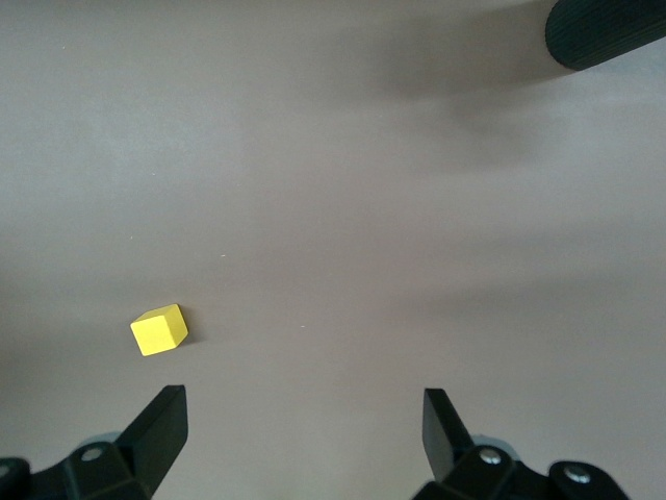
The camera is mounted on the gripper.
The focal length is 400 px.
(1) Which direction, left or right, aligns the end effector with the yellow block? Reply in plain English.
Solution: Left!
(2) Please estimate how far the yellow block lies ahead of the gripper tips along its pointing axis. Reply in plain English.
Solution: 35.9 cm ahead.
